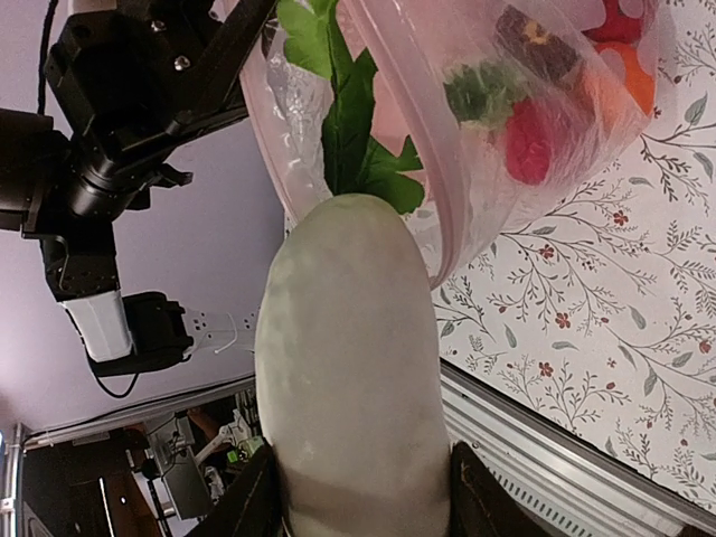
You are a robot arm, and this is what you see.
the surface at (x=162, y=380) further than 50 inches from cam no
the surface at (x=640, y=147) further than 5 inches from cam yes
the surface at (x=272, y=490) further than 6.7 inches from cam no
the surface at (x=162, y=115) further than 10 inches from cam no
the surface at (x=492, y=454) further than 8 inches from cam yes
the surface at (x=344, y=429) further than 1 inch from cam yes
